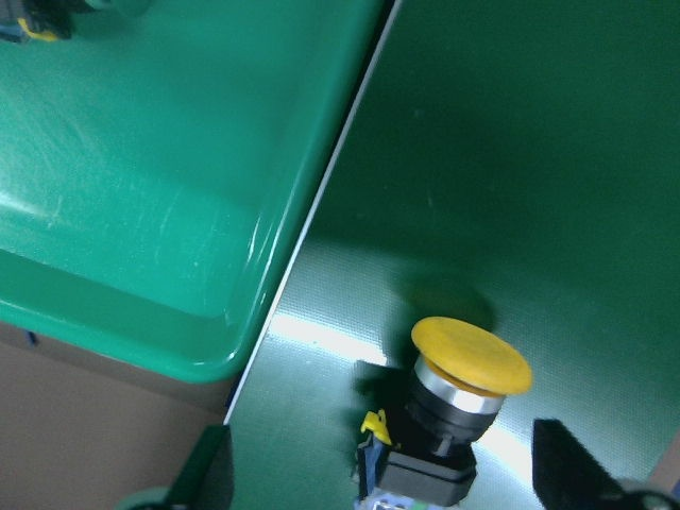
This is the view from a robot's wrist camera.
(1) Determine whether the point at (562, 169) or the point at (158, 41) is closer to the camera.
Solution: the point at (562, 169)
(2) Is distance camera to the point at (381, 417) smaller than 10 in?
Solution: yes
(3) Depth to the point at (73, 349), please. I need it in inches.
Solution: 9.5 in
